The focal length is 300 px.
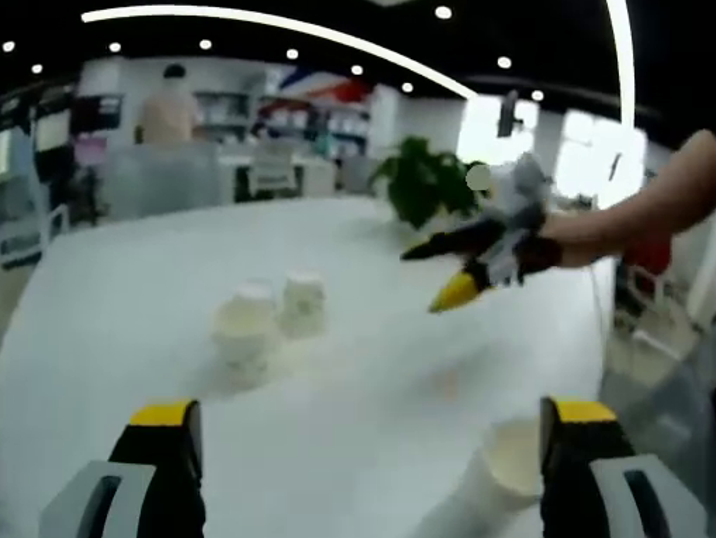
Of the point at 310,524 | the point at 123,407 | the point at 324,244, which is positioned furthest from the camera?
the point at 324,244

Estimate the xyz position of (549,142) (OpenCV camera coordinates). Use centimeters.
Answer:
(343.8, -229.9, 427.0)

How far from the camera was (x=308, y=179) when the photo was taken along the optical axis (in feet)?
9.700

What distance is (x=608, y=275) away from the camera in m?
0.907

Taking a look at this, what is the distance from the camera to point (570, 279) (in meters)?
0.784

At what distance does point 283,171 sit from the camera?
2.811 metres

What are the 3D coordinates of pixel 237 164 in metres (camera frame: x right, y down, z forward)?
(-1.165, -1.010, 2.599)

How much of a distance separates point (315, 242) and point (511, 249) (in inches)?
22.47

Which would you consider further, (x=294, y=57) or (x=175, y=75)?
(x=294, y=57)

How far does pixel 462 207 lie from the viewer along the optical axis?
0.776 m

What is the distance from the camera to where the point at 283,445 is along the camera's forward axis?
0.247 metres

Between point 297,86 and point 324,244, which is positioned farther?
point 297,86

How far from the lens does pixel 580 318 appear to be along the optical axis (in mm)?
550

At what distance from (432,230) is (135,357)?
76.6cm

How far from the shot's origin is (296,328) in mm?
404

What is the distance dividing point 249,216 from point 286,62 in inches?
201.38

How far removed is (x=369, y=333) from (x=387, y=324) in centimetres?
3.9

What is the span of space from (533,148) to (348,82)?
3.880 meters

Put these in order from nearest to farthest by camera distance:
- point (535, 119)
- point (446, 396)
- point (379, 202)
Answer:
point (446, 396), point (379, 202), point (535, 119)

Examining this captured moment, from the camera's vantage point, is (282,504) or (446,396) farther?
(446,396)

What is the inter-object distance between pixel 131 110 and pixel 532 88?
6.390m

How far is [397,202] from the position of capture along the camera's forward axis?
82.6 centimetres

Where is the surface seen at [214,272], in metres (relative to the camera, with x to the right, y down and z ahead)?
(-0.289, 0.006, 0.555)
